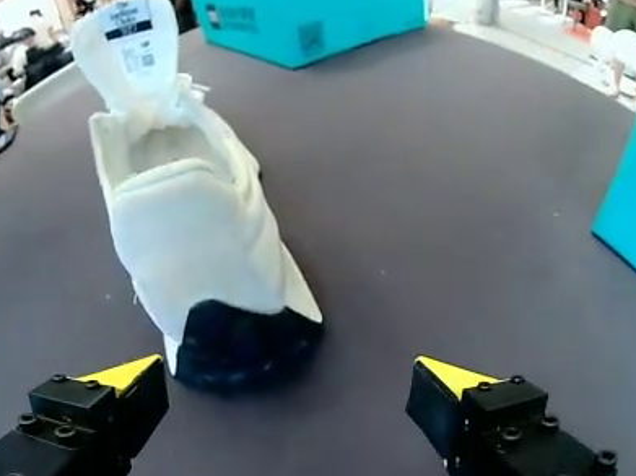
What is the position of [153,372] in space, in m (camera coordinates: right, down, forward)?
(-0.052, 0.044, 0.095)

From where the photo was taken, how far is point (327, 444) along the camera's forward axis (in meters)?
0.148

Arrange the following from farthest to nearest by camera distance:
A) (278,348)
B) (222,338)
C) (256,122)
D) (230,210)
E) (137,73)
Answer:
(256,122) → (137,73) → (278,348) → (222,338) → (230,210)

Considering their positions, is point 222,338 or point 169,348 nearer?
point 222,338

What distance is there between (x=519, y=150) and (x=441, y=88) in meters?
0.133

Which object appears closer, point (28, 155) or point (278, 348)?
point (278, 348)

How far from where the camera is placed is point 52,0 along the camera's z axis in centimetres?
355.0

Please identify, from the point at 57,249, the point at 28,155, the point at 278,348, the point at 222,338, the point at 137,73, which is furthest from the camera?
the point at 28,155

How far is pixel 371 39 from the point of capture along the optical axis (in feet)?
1.566

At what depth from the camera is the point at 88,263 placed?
0.811 ft

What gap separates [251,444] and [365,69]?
43.1 cm

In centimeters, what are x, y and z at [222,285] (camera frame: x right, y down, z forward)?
(-3.6, 1.8, 12.4)

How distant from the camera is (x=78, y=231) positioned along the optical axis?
0.278 metres

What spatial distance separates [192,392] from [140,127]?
0.168 m

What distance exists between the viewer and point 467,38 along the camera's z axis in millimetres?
481

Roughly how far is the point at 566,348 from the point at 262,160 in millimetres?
283

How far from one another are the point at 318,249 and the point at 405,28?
0.488 meters

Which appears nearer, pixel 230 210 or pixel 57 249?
pixel 230 210

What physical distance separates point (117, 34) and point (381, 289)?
242mm

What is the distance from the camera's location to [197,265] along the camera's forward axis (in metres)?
0.116

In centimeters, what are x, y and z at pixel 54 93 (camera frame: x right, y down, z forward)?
(-95.2, -54.0, 89.7)

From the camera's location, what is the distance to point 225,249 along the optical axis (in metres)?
0.119

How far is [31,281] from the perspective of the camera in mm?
242
